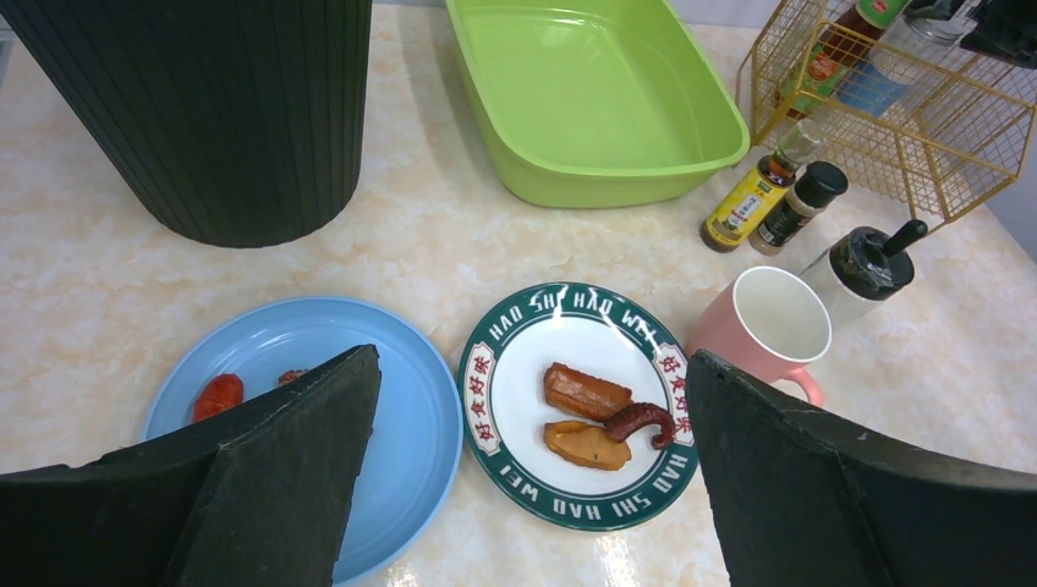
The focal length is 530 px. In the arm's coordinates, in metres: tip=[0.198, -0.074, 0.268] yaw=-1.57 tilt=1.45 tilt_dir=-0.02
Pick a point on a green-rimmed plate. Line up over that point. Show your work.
Green-rimmed plate: pixel (574, 324)
Spot straight below the gripper: (445, 522)
Error right in the image ≈ 0.096 m
Error up in the image ≈ 0.162 m
Image right, in the arm's axes = (cos(yaw), sin(yaw)) = (cos(-1.57), sin(-1.57)) = (0.001, -1.000)
Image up, in the arm's axes = (-sin(yaw), cos(yaw)) = (1.000, 0.001)
Move = error right · image right + error up · image up = 0.096 · (0.001, -1.000) + 0.162 · (1.000, 0.001) = (0.162, -0.096) m
Goal = tip + move = (0.198, -0.074) + (0.162, -0.096) = (0.360, -0.170) m
Distance to move = √(0.162² + (-0.096)²) = 0.188 m
Lined up before the move (within 0.02 m)? 0.188 ≥ 0.02, so no
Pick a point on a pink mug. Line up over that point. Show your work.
Pink mug: pixel (790, 327)
Spot straight below the gripper: (445, 522)
Error right in the image ≈ 0.257 m
Error up in the image ≈ 0.144 m
Image right, in the arm's axes = (cos(yaw), sin(yaw)) = (cos(-1.57), sin(-1.57)) = (0.001, -1.000)
Image up, in the arm's axes = (-sin(yaw), cos(yaw)) = (1.000, 0.001)
Move = error right · image right + error up · image up = 0.257 · (0.001, -1.000) + 0.144 · (1.000, 0.001) = (0.144, -0.257) m
Goal = tip + move = (0.198, -0.074) + (0.144, -0.257) = (0.342, -0.331) m
Distance to move = √(0.144² + (-0.257)²) = 0.295 m
Lined up before the move (within 0.02 m)? 0.295 ≥ 0.02, so no
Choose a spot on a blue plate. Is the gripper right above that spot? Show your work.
Blue plate: pixel (292, 333)
Spot straight below the gripper: (445, 522)
Error right in the image ≈ -0.125 m
Error up in the image ≈ 0.123 m
Image right, in the arm's axes = (cos(yaw), sin(yaw)) = (cos(-1.57), sin(-1.57)) = (0.001, -1.000)
Image up, in the arm's axes = (-sin(yaw), cos(yaw)) = (1.000, 0.001)
Move = error right · image right + error up · image up = -0.125 · (0.001, -1.000) + 0.123 · (1.000, 0.001) = (0.123, 0.125) m
Goal = tip + move = (0.198, -0.074) + (0.123, 0.125) = (0.321, 0.051) m
Distance to move = √(0.123² + 0.125²) = 0.175 m
Lined up (within 0.02 m)? 0.175 ≥ 0.02, so no
